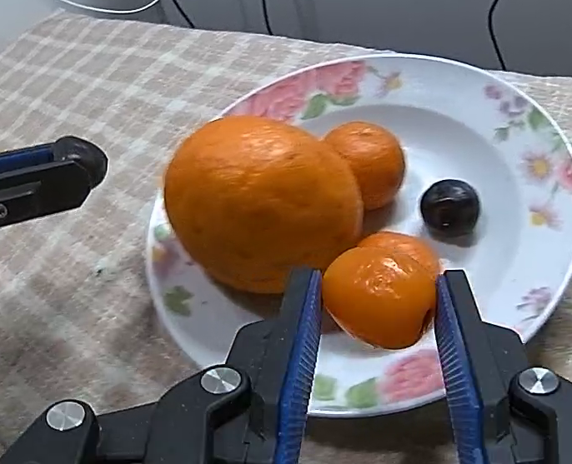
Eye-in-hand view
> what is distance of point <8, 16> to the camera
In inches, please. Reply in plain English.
Estimated at 19.0in.
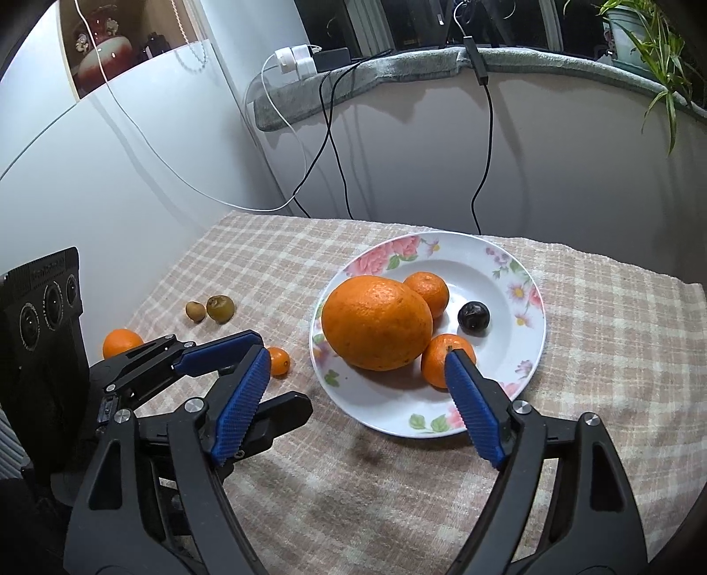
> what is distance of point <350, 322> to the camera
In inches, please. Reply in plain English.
Estimated at 6.0in.
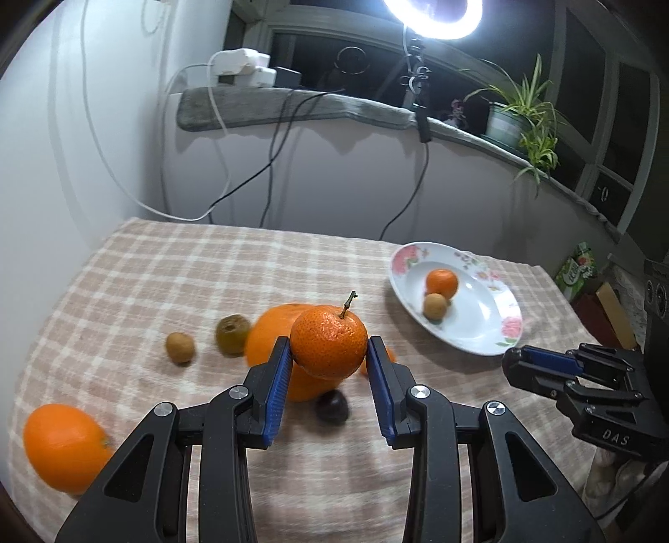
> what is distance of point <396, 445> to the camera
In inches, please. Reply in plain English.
Estimated at 2.6in.
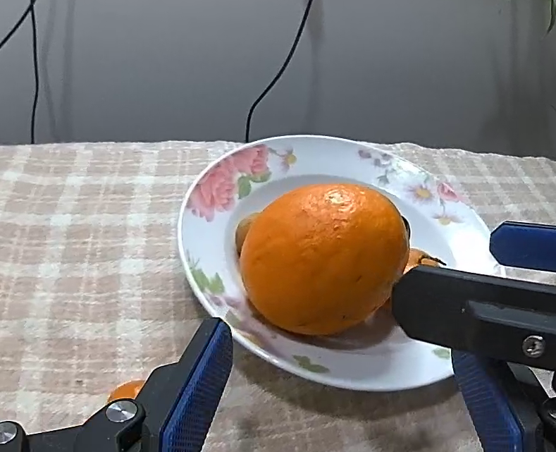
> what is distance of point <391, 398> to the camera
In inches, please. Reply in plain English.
Estimated at 7.5in.
